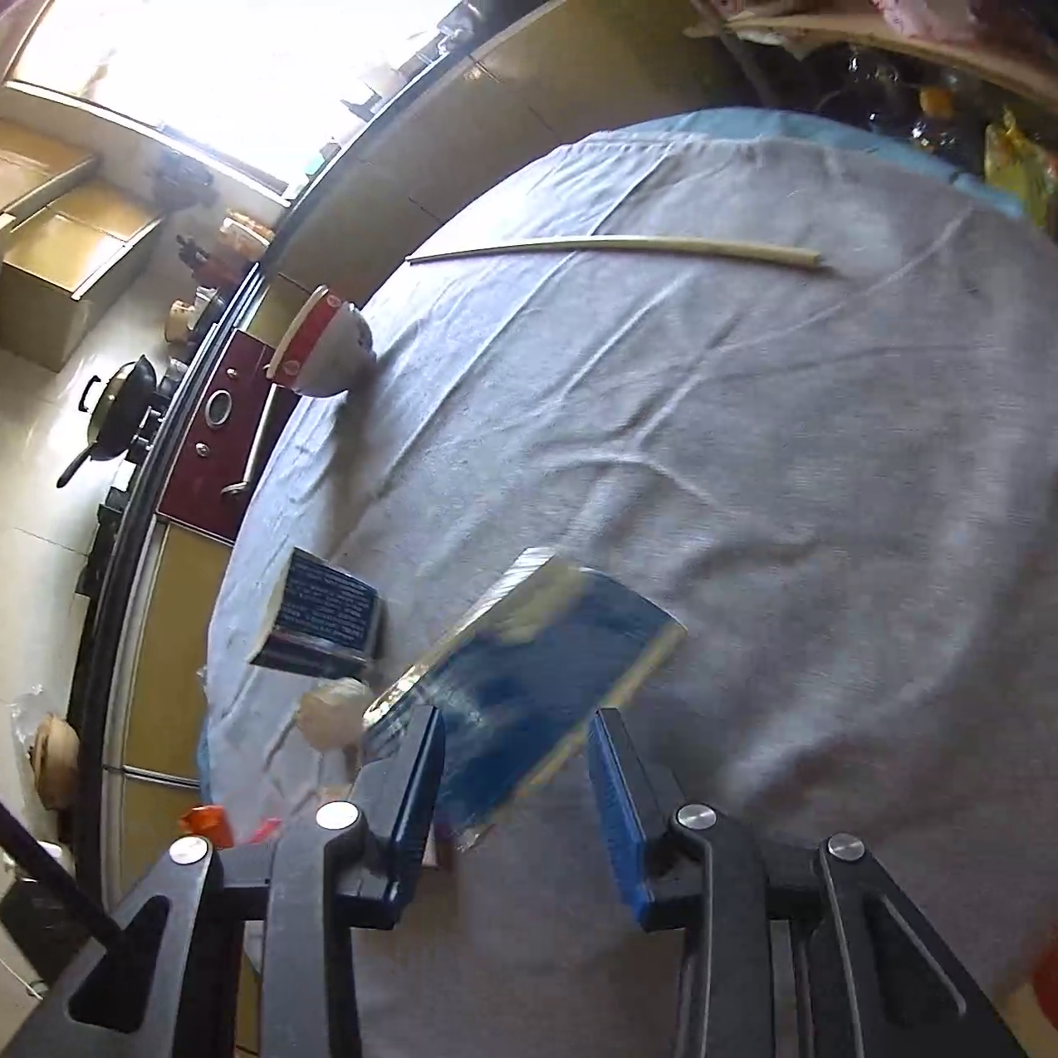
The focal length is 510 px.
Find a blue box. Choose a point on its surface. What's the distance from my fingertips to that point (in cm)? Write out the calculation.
Where the fingertips would meet: at (515, 725), depth ≈ 12.9 cm
Blue box: at (326, 615), depth ≈ 29.6 cm
Ahead = object depth − fingertip depth = 29.6 − 12.9 = 16.7 cm
Right of the fingertips ≈ -11.3 cm
Down from the fingertips ≈ -1.8 cm
Distance = √(ahead² + right² + down²) = √(16.7² + (-11.3)² + (-1.8)²) = 20.2 cm
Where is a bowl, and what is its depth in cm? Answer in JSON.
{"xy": [324, 349], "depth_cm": 44.3}
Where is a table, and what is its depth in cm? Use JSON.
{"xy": [833, 500], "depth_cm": 15.5}
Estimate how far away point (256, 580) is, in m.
0.55
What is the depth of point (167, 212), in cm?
122.4
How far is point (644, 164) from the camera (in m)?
0.29
